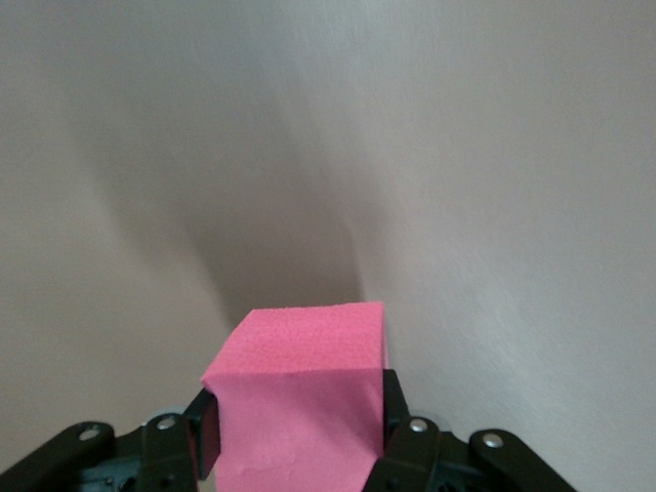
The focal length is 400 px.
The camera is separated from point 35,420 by 24.4cm.
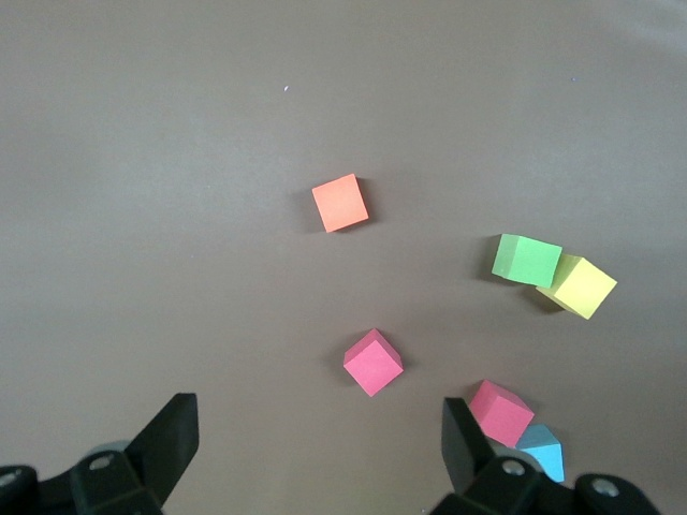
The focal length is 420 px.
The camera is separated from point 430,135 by 59.4cm.
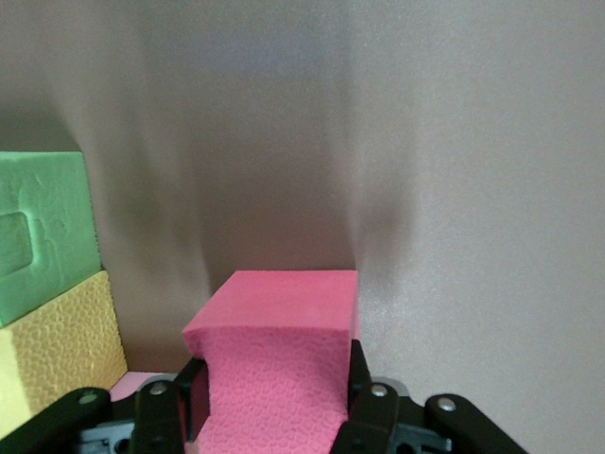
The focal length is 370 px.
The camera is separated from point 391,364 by 18.7cm.
